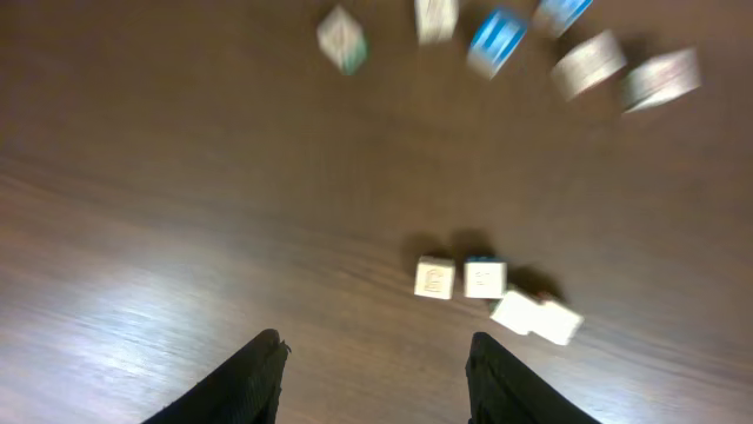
Input: Measure the sideways offset of the dog cube at pixel [338, 33] from the jaws.
Output: Left 3.2 centimetres
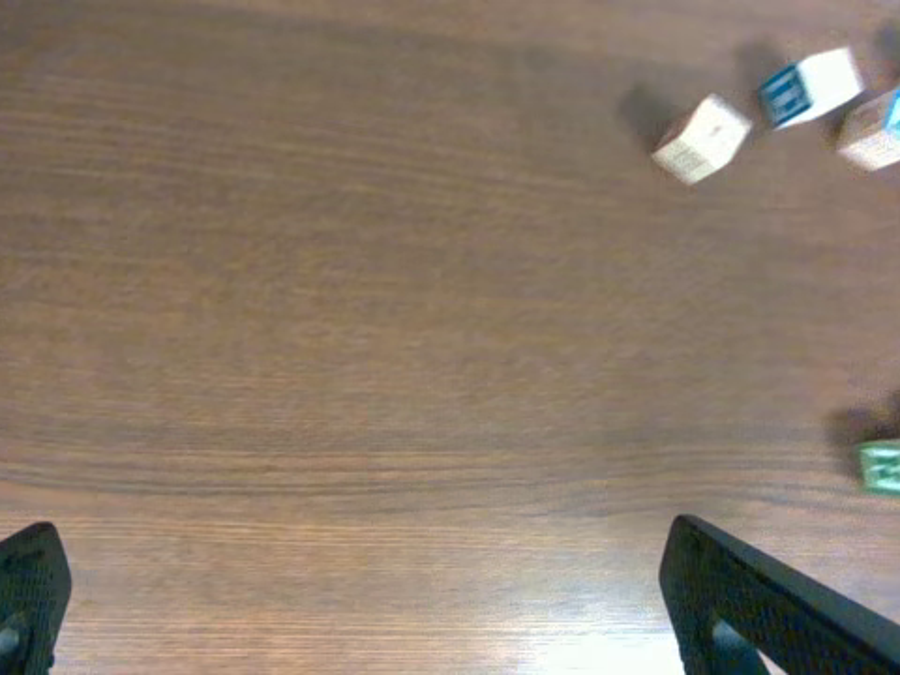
Input: Measure the sideways offset of the dog cube at pixel [698, 147] from the jaws.
Output: Right 18.4 centimetres
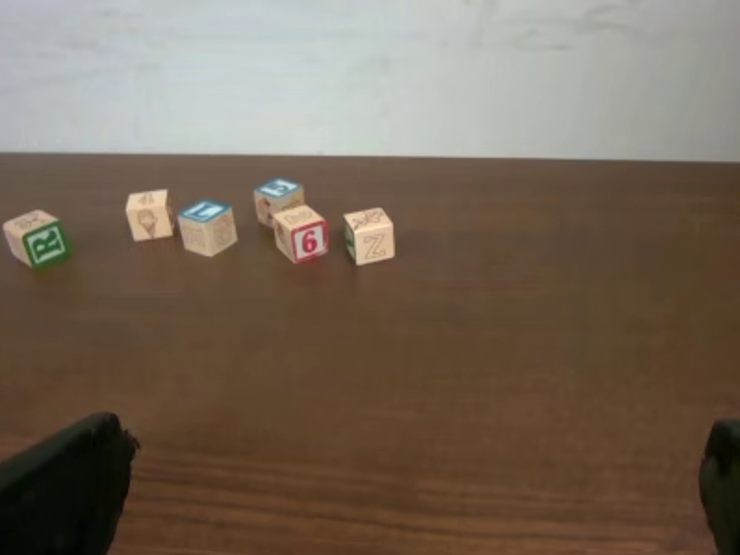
Input: Measure the sideways offset of the bird block at pixel [299, 225] from the jaws.
Output: Left 8.6 centimetres
